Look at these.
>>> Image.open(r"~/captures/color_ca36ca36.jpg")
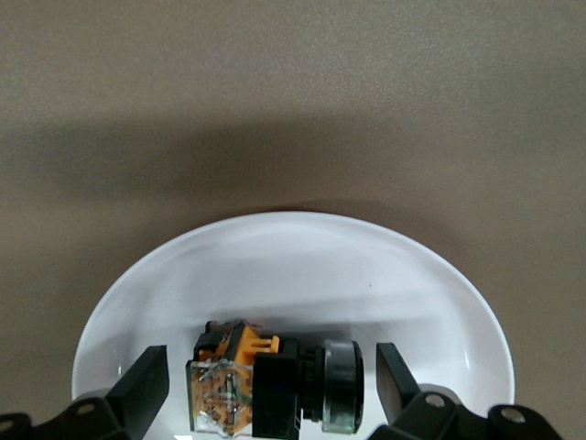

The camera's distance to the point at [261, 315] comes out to 15.5 cm.
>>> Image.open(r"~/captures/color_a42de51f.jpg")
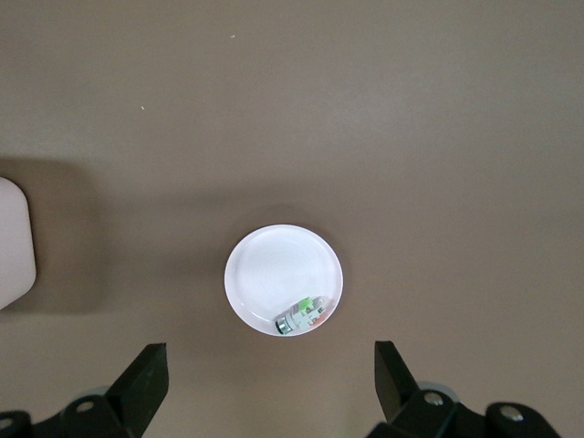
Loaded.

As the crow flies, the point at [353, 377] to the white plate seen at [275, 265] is 24.0 cm.
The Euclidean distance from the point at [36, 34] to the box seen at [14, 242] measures 30.2 cm.
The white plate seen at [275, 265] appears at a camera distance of 56.2 cm.
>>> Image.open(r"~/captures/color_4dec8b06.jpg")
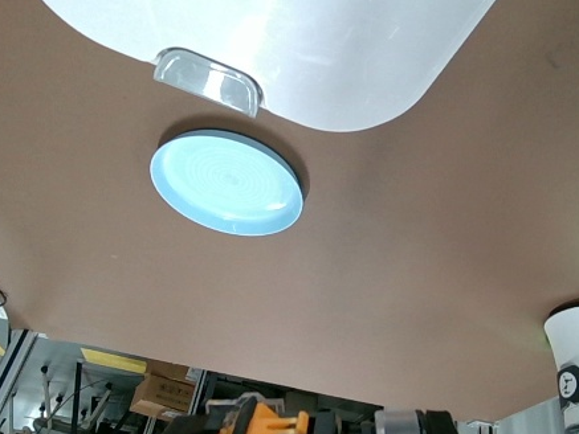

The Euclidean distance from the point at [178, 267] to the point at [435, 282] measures 41.4 cm.
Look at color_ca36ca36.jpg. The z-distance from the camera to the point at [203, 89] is 12.9 cm.
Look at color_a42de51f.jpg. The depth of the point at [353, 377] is 60.0 cm.
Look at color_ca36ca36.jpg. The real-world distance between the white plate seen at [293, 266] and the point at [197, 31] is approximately 9.4 cm.
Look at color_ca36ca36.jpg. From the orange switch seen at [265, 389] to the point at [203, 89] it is 11.2 cm.
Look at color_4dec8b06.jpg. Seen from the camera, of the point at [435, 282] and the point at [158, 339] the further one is the point at [158, 339].
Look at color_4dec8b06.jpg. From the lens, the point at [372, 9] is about 26.3 cm away.
